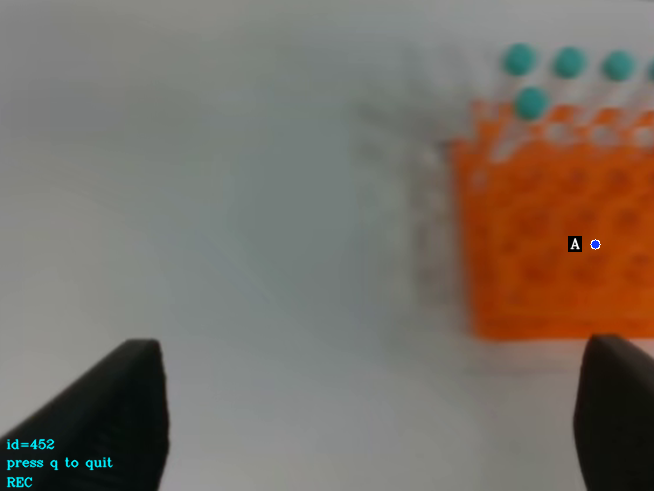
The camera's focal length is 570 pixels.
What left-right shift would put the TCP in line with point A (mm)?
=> Just about 185 millimetres to the right.
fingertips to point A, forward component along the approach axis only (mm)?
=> 294 millimetres from the fingertips.
